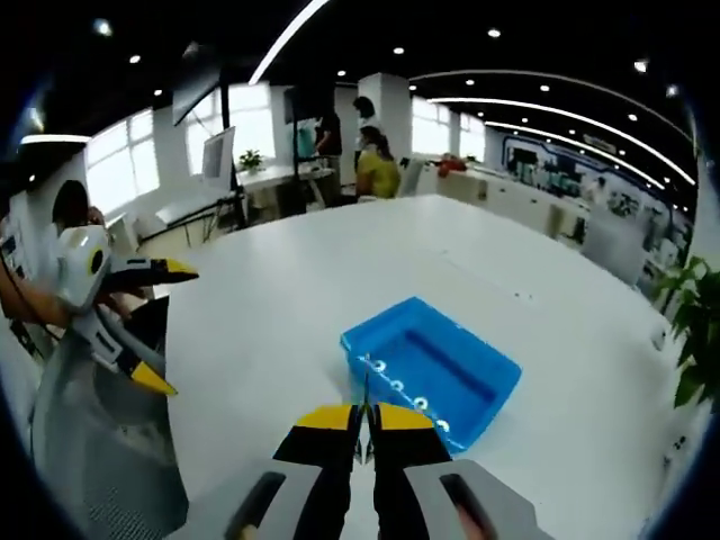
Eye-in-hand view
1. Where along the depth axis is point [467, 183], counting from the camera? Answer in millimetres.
Around 2783 millimetres
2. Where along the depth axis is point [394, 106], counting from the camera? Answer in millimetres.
Around 3115 millimetres
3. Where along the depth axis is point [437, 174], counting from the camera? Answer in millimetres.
Around 2632 millimetres
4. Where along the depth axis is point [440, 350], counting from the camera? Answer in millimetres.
Around 283 millimetres
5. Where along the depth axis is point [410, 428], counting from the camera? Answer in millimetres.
Around 76 millimetres
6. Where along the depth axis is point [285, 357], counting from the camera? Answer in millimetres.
Around 284 millimetres
